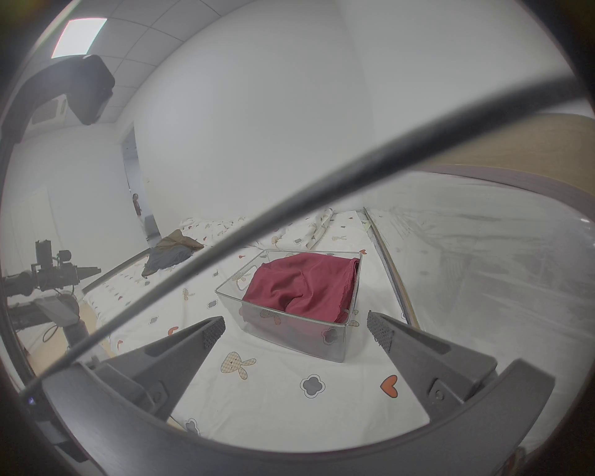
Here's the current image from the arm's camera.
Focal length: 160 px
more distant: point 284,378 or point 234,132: point 234,132
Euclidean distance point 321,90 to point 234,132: 83.6 cm
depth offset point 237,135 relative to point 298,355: 95.1 cm
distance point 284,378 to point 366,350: 18.0 cm
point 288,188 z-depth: 136.0 cm
